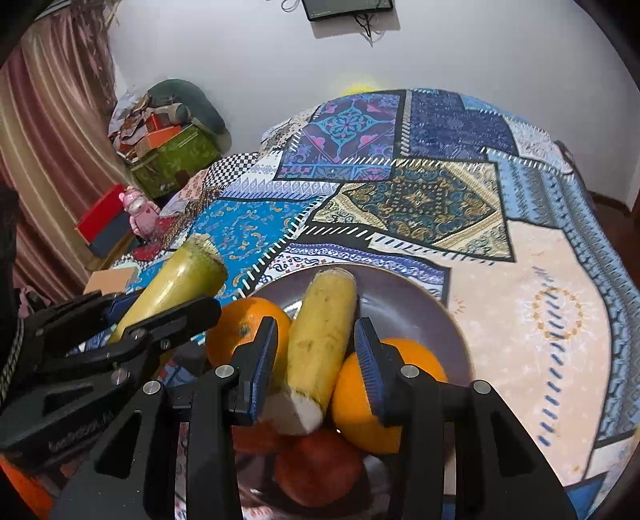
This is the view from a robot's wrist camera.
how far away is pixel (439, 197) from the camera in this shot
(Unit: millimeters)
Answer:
285
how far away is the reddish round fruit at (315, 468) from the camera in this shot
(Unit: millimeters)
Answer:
93
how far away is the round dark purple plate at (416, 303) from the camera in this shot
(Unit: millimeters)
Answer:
173
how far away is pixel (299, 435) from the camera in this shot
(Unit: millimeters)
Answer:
109
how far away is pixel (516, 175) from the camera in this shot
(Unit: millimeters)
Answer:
254
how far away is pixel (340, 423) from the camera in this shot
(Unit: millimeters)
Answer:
109
